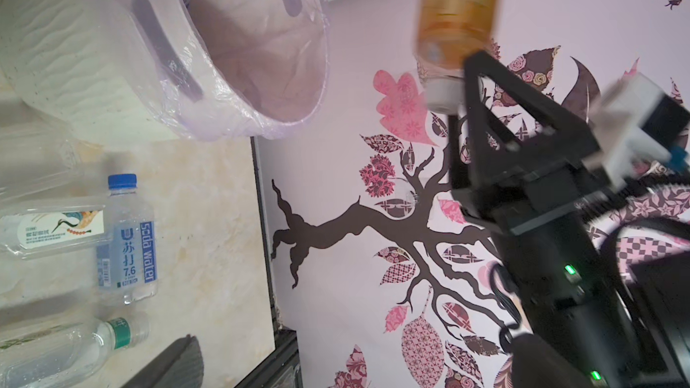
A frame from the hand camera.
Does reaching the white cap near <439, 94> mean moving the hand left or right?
right
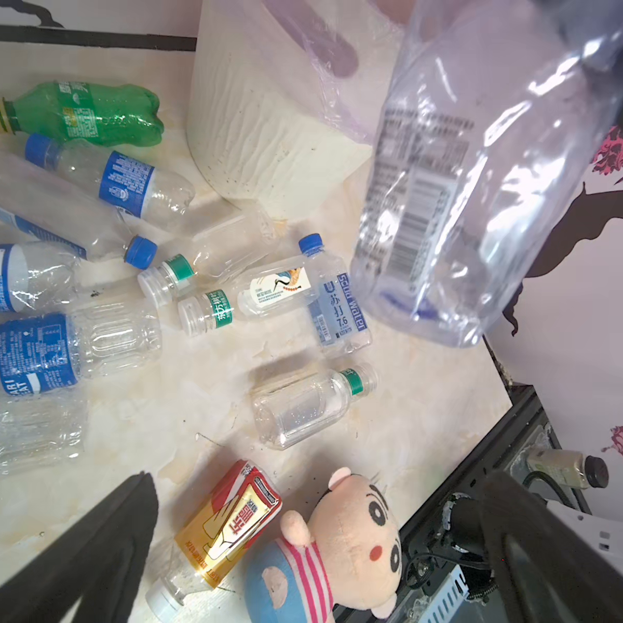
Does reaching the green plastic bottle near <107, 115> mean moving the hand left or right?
left
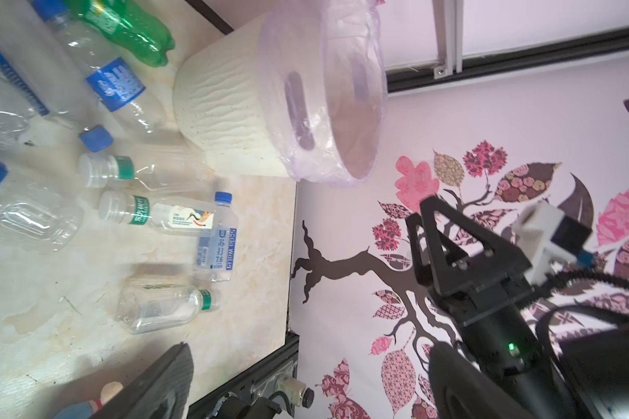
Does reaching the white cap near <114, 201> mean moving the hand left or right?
left
